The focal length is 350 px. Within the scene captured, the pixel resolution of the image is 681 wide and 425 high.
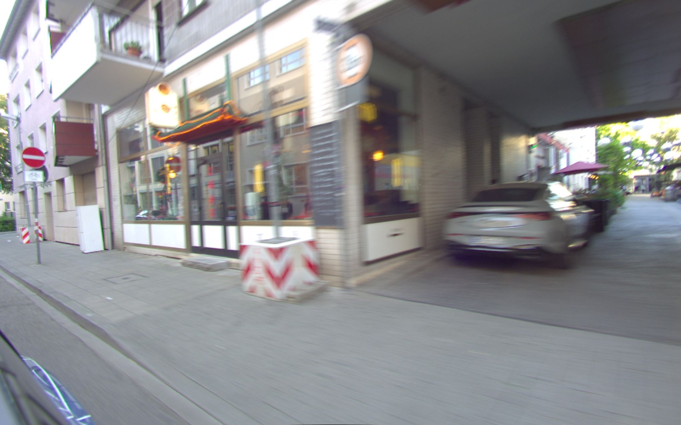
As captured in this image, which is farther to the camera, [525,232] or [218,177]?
[218,177]

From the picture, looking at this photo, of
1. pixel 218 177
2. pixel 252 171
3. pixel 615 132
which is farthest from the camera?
pixel 615 132

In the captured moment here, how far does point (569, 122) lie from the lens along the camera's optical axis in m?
13.9

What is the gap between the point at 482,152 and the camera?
33.4 feet

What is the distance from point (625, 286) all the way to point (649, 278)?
646mm

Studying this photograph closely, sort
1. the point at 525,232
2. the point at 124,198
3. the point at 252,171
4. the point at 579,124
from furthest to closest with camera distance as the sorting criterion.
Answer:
the point at 579,124, the point at 124,198, the point at 252,171, the point at 525,232

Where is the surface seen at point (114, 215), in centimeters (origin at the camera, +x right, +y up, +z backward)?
(-711, -15, -1139)

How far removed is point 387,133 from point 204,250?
15.5ft

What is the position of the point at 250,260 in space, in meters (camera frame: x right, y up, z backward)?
(-1.61, -0.92, -6.72)

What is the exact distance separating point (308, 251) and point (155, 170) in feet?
22.6

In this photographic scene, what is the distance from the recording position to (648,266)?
5505 millimetres

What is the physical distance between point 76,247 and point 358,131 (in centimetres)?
1386

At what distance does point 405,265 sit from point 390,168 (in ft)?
6.19

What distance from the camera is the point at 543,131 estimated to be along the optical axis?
48.9 feet

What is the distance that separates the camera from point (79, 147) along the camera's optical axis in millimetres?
11388

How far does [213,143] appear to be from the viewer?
8411 mm

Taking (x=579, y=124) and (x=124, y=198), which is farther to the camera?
(x=579, y=124)

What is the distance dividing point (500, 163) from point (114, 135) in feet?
40.6

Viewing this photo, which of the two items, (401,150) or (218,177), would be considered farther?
(218,177)

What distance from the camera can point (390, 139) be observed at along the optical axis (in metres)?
6.92

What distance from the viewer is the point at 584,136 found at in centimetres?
3400

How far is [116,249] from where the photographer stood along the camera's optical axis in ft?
37.6

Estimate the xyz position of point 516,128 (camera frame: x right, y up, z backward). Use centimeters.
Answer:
(664, 294, -1294)
